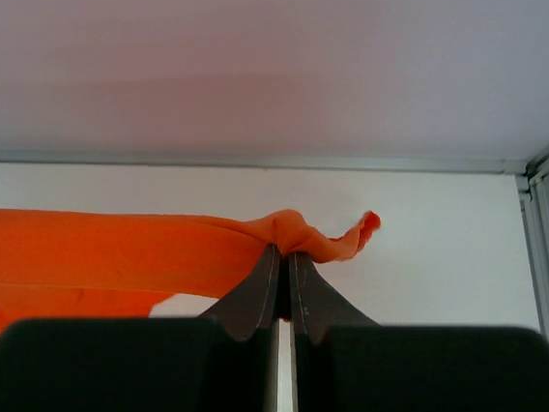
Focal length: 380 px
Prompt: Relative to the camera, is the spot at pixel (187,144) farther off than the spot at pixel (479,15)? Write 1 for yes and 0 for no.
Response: 1

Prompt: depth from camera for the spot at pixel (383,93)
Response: 47.6 centimetres

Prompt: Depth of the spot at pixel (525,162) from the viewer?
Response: 60.3 centimetres

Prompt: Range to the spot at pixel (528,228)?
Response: 57.9 centimetres

